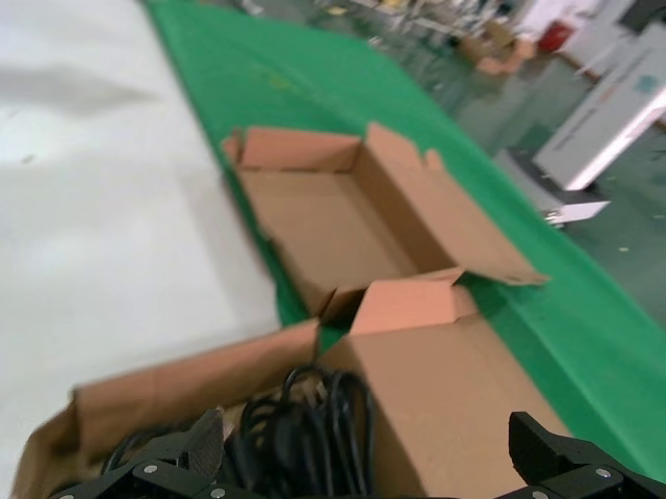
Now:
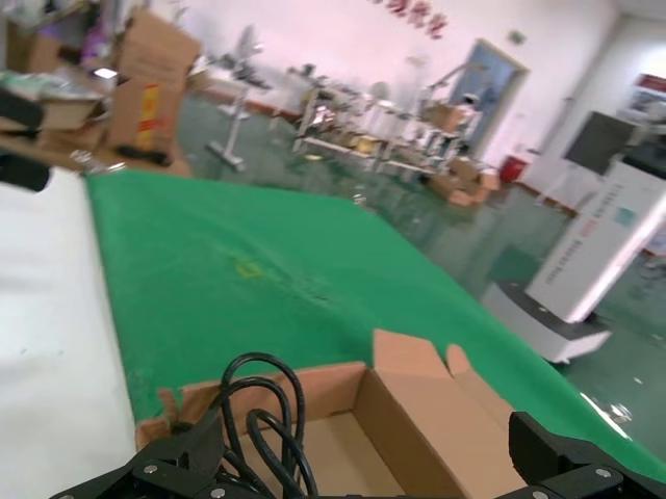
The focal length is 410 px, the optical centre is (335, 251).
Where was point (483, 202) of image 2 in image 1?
[514, 72]
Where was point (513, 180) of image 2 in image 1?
[555, 50]
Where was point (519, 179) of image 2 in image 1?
[562, 49]
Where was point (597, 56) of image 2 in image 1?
out of view
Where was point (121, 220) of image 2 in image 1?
[180, 38]
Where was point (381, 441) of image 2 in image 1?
[367, 186]
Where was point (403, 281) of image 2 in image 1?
[403, 108]
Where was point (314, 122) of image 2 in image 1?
out of view
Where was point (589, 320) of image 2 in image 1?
[590, 190]
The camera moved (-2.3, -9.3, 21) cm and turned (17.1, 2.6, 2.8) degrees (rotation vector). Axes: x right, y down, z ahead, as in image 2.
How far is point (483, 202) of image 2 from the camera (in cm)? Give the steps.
In image 1: (514, 72)
Lens distortion: small
Without the rotation = (514, 72) rotated by (-17.1, -2.6, -2.8) degrees = (474, 199)
Disparity in x = 474 - 483 = -9 px, too small to triangulate
Depth ≈ 517.5 cm
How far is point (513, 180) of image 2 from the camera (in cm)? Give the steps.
In image 1: (555, 50)
Lens distortion: small
Without the rotation = (555, 50) rotated by (-17.1, -2.6, -2.8) degrees = (507, 180)
Disparity in x = 507 - 513 = -6 px, too small to triangulate
Depth ≈ 644.4 cm
